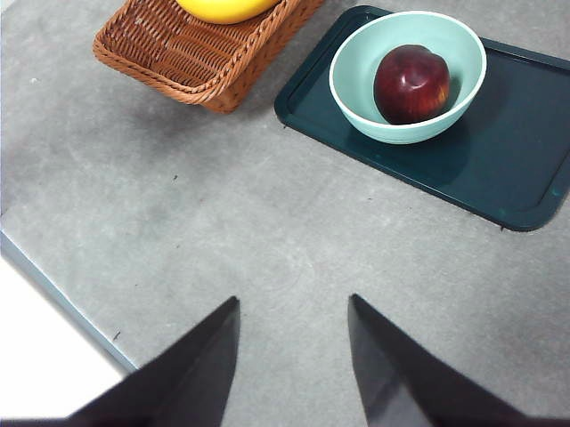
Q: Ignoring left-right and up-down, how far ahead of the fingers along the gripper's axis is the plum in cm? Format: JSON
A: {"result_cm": 22.5}
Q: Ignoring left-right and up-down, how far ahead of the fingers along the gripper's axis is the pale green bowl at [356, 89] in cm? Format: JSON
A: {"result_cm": 27.5}
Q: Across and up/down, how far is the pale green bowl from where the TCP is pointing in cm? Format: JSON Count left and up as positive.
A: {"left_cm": -5.8, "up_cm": 4.4}
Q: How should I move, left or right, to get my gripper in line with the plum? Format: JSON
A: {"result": "right"}
